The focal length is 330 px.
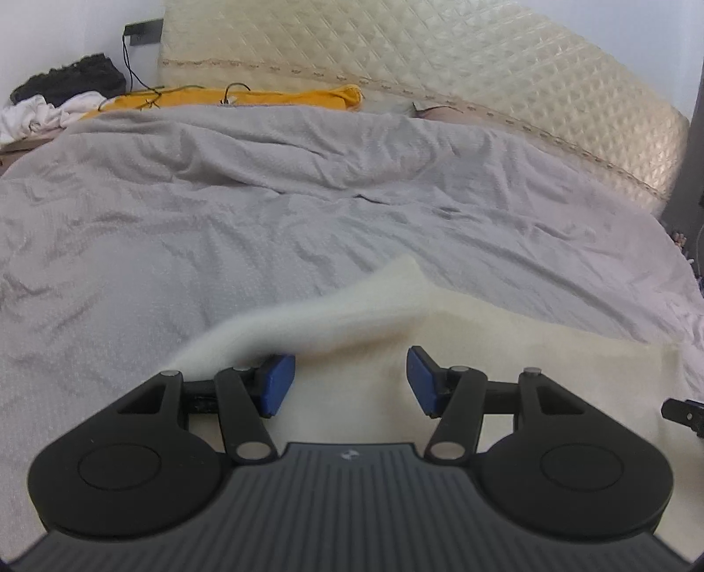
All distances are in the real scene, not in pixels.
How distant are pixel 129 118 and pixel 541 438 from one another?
2.206 feet

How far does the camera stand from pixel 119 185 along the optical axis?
0.373m

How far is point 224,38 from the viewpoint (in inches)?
27.25

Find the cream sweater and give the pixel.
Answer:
[506,352]

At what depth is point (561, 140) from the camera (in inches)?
30.77

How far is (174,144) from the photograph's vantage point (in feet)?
1.384

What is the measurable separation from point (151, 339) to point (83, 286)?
0.107m

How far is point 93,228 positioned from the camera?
0.292 m

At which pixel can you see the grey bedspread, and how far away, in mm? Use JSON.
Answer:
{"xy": [219, 220], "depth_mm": 342}

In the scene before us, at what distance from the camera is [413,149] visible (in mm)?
529

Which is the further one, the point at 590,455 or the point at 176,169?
the point at 176,169

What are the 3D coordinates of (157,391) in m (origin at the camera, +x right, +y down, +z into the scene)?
(-0.060, 0.035, 0.082)

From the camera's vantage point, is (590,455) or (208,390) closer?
(590,455)

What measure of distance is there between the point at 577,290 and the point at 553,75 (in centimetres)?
73.0

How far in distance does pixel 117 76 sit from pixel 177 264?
104.9 centimetres

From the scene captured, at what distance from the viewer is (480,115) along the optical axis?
778mm

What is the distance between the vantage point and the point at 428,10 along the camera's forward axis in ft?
2.105

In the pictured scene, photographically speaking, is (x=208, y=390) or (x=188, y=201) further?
(x=188, y=201)

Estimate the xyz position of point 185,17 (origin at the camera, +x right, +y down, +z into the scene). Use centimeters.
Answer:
(-50.3, -76.7, 64.7)
